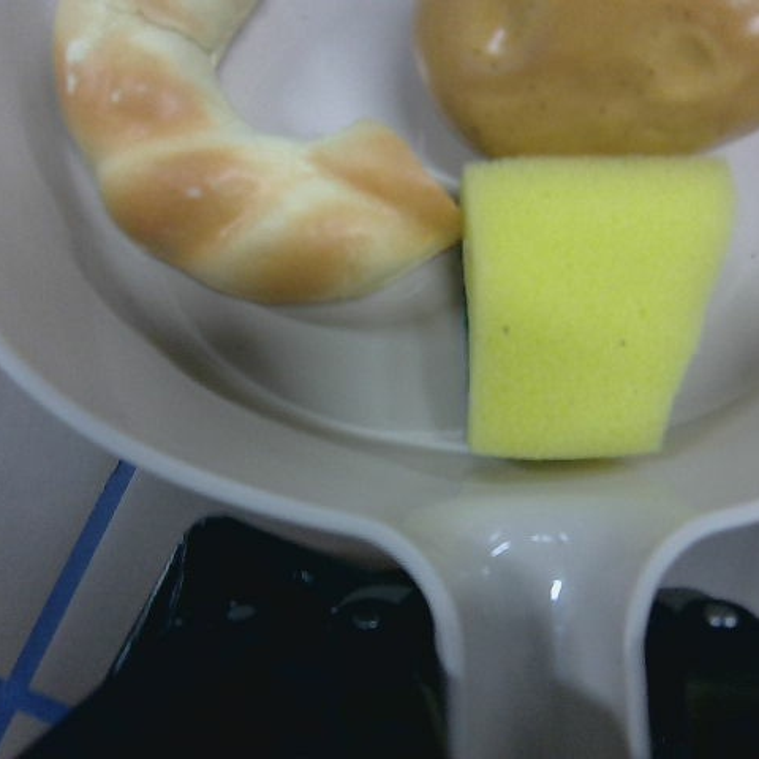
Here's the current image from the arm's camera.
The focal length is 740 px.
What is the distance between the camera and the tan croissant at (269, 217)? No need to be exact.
~15 centimeters.

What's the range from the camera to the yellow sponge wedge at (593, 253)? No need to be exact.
~14 centimeters.

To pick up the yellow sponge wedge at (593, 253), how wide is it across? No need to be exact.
~5 centimeters.

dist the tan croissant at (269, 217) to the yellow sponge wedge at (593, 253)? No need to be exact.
~6 centimeters.

